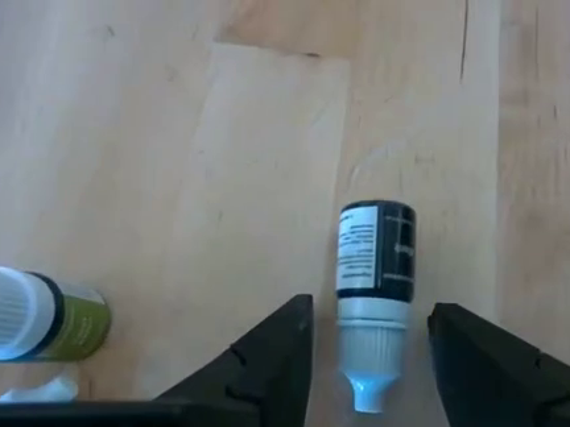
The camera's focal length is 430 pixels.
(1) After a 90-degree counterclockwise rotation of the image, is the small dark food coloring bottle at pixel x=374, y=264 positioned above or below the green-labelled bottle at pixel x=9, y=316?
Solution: above
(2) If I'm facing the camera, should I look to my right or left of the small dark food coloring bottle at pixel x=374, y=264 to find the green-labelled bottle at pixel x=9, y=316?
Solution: right
